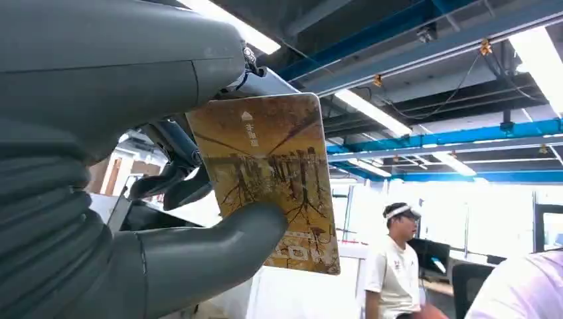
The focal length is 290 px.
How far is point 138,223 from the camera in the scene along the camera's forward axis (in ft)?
3.259

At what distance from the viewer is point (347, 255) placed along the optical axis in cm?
46.8

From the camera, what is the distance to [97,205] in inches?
55.72
